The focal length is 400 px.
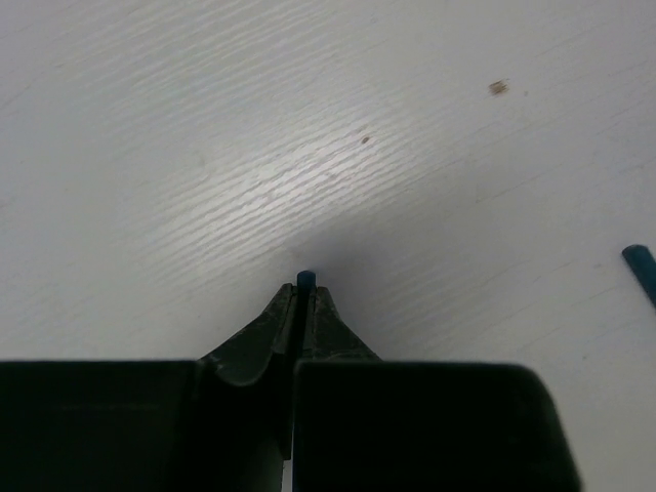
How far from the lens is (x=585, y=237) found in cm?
15.7

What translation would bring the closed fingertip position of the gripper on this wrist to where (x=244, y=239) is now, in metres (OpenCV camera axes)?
(-0.024, -0.021, 0.008)

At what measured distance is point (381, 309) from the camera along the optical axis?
159mm

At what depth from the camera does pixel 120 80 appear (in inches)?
6.07

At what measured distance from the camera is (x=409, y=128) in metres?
0.155

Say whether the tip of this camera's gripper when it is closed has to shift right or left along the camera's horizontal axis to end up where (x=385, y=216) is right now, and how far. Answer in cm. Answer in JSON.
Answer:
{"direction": "right", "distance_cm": 3.1}

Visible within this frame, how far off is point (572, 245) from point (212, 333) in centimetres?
14.7

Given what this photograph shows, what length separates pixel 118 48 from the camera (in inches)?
6.04

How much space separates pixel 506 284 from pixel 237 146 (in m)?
0.119

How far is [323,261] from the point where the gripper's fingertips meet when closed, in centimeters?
1.6

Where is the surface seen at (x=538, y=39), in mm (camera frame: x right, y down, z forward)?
(84, -81, 153)

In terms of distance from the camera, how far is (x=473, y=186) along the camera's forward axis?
15.6 centimetres

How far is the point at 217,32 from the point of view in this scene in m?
0.153

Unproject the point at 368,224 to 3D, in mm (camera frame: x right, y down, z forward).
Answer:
(19, -10, 157)

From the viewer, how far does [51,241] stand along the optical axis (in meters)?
0.158

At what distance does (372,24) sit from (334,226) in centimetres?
7.8

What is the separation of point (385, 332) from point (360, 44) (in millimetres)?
112

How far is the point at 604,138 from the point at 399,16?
93 mm

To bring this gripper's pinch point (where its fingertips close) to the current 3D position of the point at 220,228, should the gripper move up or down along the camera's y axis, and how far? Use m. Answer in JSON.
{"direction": "up", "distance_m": 0.025}

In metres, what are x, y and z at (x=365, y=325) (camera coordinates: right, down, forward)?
(0.018, 0.030, 0.160)

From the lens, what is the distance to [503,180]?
0.156 m

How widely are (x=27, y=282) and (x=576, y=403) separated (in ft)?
0.743
